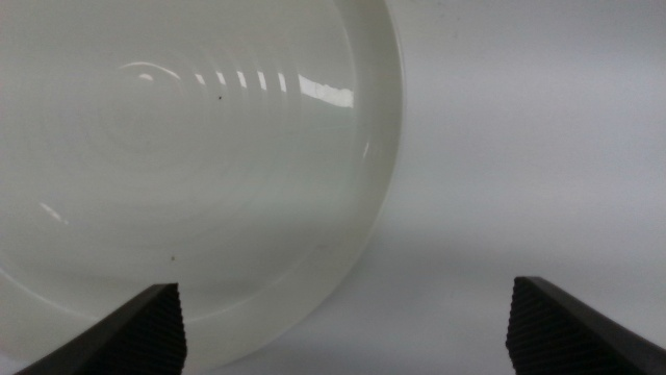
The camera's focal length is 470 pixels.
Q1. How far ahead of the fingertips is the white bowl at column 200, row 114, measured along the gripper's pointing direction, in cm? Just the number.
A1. 7.4

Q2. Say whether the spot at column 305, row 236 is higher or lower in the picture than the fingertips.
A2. Higher.

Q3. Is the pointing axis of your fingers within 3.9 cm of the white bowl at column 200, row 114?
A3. No.

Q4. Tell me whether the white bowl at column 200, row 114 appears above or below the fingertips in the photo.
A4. Above.

